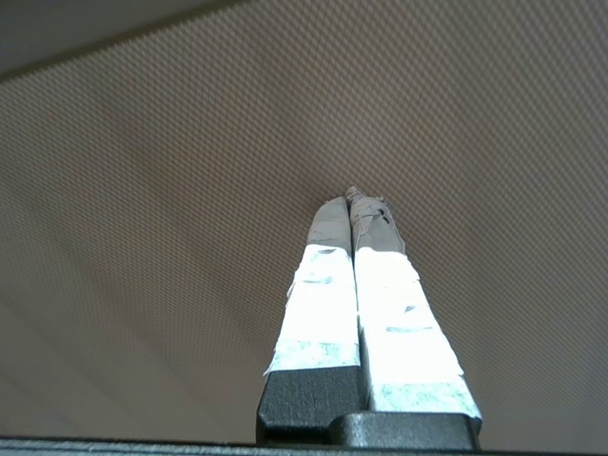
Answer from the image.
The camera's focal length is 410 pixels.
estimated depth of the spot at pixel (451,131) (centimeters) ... 21.3
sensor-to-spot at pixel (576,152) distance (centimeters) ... 20.8
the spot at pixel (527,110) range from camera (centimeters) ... 19.9
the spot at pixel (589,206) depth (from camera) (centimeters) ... 21.0
